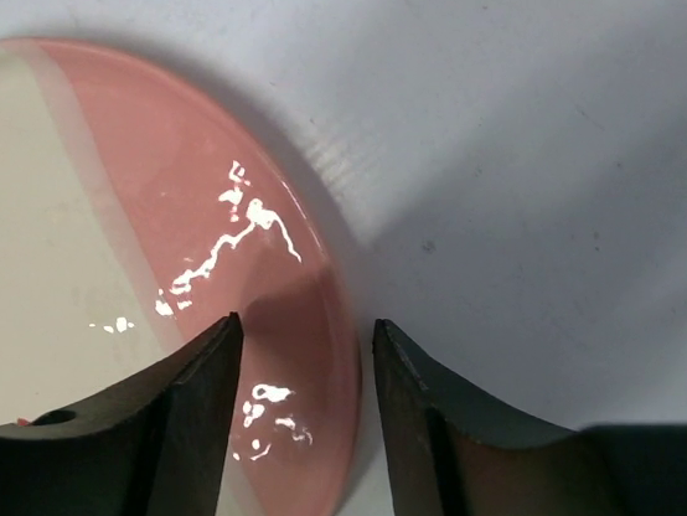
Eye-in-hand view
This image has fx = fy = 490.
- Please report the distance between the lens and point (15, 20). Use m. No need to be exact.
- ~0.16 m.
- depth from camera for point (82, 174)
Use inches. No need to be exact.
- ~6 in.
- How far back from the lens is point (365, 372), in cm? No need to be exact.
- ~16 cm.
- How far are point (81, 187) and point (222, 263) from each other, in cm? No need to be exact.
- ~6 cm.
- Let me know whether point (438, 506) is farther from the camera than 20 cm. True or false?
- False.
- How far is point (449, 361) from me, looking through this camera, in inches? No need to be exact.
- ~6 in.
